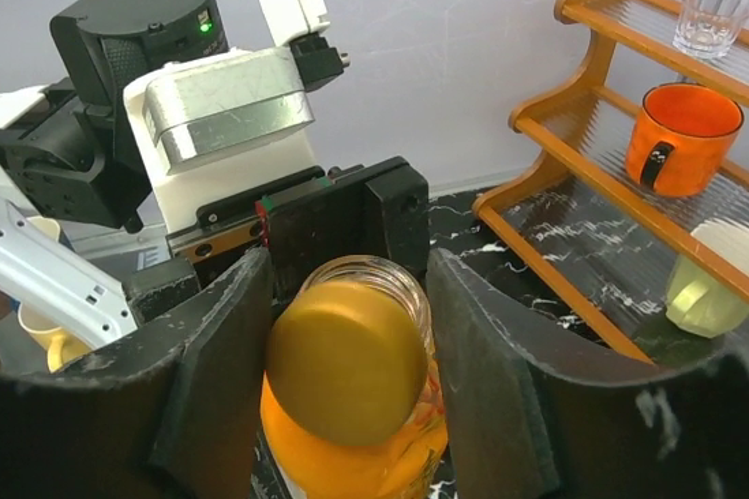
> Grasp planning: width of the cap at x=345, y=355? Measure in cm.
Around 3.8 cm across.
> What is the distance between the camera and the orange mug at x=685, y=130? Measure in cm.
It's roughly 53.0 cm from the lens.
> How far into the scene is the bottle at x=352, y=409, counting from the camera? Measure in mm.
127 mm or so.
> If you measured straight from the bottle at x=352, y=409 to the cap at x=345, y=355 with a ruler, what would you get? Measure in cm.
Somewhere around 1.5 cm.
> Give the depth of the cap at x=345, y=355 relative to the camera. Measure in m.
Roughly 0.123 m.
